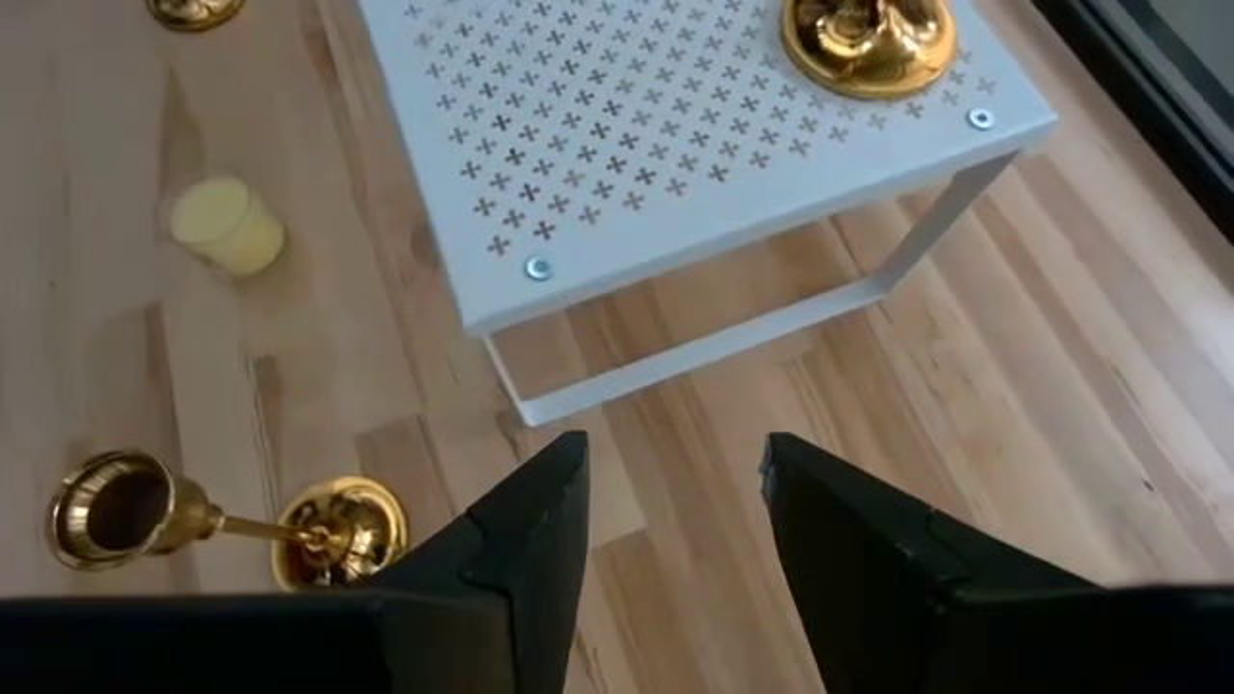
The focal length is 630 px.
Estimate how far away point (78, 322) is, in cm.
36.3
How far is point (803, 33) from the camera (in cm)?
23.6
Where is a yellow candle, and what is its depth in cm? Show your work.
Location: (224, 224)
Edges: (201, 257), (255, 196)
Apparent size = sqrt((255 - 201)^2 + (257 - 196)^2) = 81 px
True size ≈ 4.4 cm
Depth = focal length * true size / apparent size = 630 * 4.4 / 81 = 34.2 cm
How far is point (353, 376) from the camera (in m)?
0.354
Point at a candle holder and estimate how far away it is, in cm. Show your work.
Location: (872, 47)
Edges: (787, 50), (955, 50)
Apparent size = 955 - 787 = 168 px
True size ≈ 6.3 cm
Depth = focal length * true size / apparent size = 630 * 6.3 / 168 = 23.6 cm
